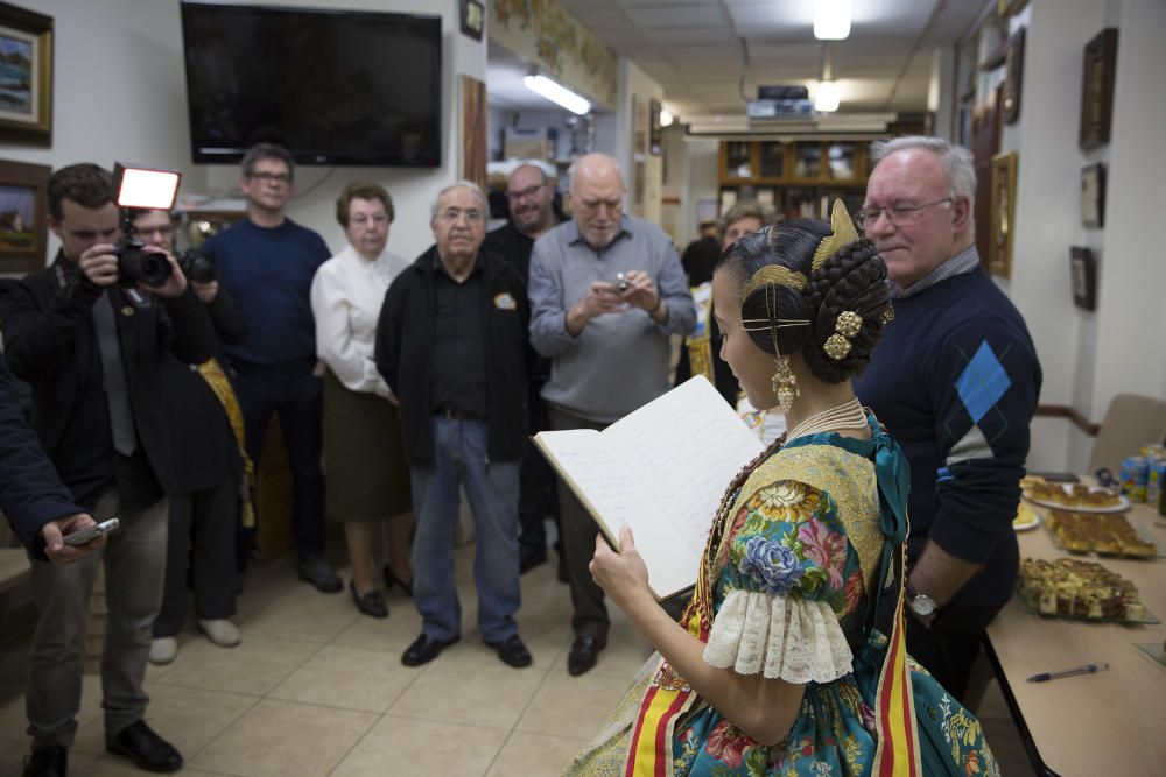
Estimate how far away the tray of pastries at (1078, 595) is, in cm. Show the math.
Edges: (1020, 601), (1155, 616)
Actual span ≈ 28.6 cm
Span in pixels = √((1155 − 1020)² + (616 − 601)²) = 136 px
Focal length ≈ 960 px
Distance from the camera = focal length × actual span ÷ span in pixels = 960 × 28.6 ÷ 136 = 201.9 cm
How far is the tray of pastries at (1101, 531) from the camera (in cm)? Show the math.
Edges: (1050, 536), (1154, 544)
Actual span ≈ 26.9 cm
Span in pixels = √((1154 − 1050)² + (544 − 536)²) = 104 px
Distance from the camera = focal length × actual span ÷ span in pixels = 960 × 26.9 ÷ 104 = 248.3 cm
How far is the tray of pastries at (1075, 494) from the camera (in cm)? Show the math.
Edges: (1022, 490), (1129, 503)
Actual span ≈ 31.8 cm
Span in pixels = √((1129 − 1022)² + (503 − 490)²) = 108 px
Distance from the camera = focal length × actual span ÷ span in pixels = 960 × 31.8 ÷ 108 = 282.7 cm
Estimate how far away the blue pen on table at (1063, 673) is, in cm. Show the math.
Edges: (1026, 680), (1109, 666)
Actual span ≈ 15.5 cm
Span in pixels = √((1109 − 1026)² + (680 − 666)²) = 84 px
Distance from the camera = focal length × actual span ÷ span in pixels = 960 × 15.5 ÷ 84 = 177.1 cm
